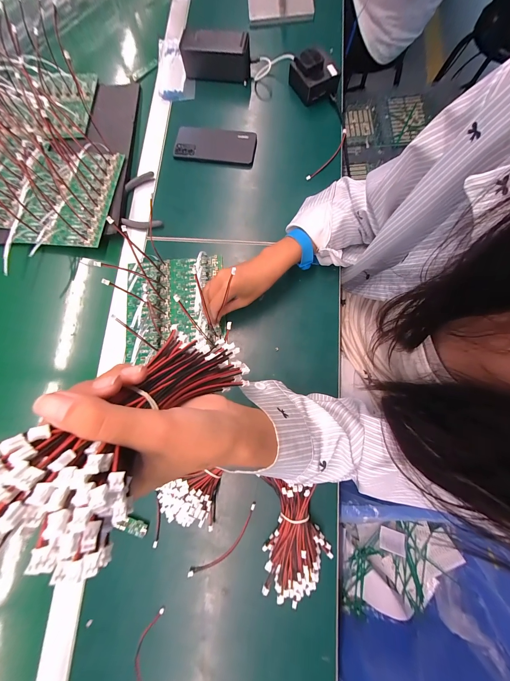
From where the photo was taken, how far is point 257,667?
11.82 inches

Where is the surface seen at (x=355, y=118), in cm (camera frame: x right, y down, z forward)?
(35.1, -77.7, 84.3)

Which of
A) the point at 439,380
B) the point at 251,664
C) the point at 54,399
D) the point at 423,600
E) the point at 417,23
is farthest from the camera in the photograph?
the point at 417,23

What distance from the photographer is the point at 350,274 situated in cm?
42.1

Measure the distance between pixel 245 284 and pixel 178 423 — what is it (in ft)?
0.770

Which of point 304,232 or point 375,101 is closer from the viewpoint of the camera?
point 304,232

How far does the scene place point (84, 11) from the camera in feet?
1.797

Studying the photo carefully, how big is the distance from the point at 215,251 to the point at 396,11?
37.07 inches

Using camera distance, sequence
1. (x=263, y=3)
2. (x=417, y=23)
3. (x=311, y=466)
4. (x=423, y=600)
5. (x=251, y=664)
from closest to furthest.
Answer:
1. (x=311, y=466)
2. (x=251, y=664)
3. (x=263, y=3)
4. (x=423, y=600)
5. (x=417, y=23)

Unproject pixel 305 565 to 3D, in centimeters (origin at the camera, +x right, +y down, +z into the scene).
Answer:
(6.1, 27.1, 29.1)

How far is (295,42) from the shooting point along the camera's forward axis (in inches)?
20.89

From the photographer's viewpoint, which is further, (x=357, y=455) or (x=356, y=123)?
(x=356, y=123)

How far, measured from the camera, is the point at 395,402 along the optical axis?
0.303 m

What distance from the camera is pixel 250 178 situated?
45.7 centimetres

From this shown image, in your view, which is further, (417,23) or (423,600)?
(417,23)

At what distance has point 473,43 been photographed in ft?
2.862

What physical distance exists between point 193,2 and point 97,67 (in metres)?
0.304

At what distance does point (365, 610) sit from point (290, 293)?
85.5 cm

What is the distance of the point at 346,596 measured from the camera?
0.646 metres

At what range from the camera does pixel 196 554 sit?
0.337 metres

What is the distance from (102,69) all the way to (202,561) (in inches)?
45.12

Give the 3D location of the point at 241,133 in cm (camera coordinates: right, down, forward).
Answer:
(-2.5, -39.9, 46.6)

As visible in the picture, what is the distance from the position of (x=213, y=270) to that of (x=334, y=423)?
12.13 inches
